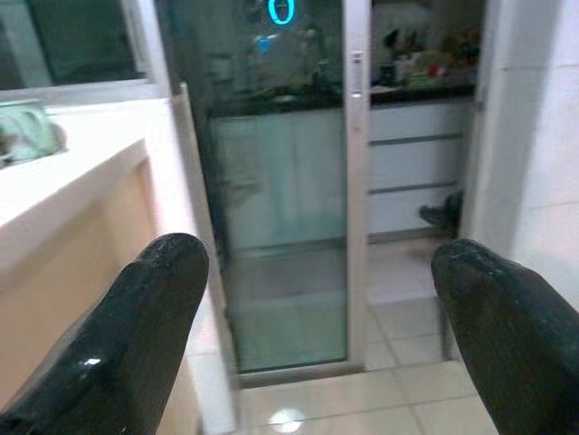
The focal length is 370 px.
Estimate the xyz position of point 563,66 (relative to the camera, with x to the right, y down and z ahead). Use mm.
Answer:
(496, -274, 670)

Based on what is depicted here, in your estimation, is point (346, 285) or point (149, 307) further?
point (346, 285)

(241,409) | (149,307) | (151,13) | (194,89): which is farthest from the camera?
(241,409)

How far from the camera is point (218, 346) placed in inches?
33.20

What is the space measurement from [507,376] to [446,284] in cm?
2.7

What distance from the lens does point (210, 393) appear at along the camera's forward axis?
35.61 inches

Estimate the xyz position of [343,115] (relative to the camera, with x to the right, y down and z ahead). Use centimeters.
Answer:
(11.6, -22.8, 83.2)

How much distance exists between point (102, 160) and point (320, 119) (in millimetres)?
492

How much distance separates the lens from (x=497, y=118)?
79.6 cm

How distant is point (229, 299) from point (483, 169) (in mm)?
730

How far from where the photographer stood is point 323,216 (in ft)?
3.094

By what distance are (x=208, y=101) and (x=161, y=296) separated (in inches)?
32.50

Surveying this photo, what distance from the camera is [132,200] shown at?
614mm

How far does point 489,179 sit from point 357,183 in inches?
11.88

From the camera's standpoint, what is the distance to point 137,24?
2.083ft

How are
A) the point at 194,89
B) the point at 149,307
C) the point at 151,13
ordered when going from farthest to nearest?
the point at 194,89, the point at 151,13, the point at 149,307

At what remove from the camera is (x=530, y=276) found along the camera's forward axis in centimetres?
7.4

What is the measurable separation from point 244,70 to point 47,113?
0.395 meters

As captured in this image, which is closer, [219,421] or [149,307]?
[149,307]

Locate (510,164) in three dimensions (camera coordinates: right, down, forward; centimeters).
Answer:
(46.8, -11.1, 78.3)

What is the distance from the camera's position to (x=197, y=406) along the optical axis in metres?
0.897

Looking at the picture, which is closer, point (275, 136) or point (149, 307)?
point (149, 307)

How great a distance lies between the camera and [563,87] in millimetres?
686
